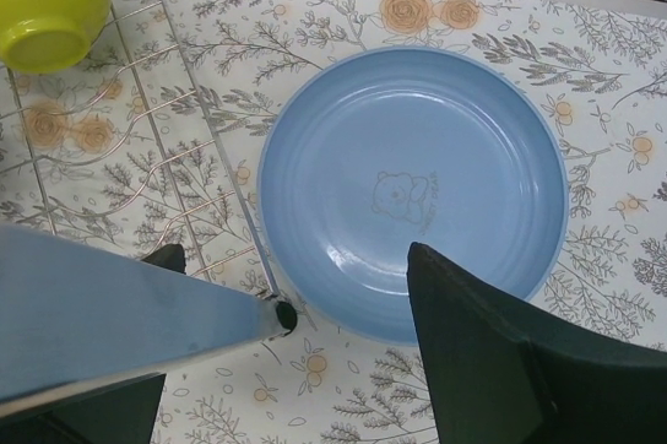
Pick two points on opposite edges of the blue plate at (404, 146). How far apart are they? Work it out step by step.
Physical span ≈ 20.0 cm
Edge pixels: (269, 243), (550, 134)
Span in the image = √((550 - 269)² + (243 - 134)²) = 301 px
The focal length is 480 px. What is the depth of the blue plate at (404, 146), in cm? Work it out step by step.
Distance from the camera = focal length · physical span / span in the image = 480 · 20.0 / 301 = 31.9 cm
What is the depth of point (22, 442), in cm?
6.4
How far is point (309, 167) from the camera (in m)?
0.339
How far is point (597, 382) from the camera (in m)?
0.054
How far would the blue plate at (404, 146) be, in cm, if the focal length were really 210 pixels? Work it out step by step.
Distance from the camera = focal length · physical span / span in the image = 210 · 20.0 / 301 = 14.0 cm
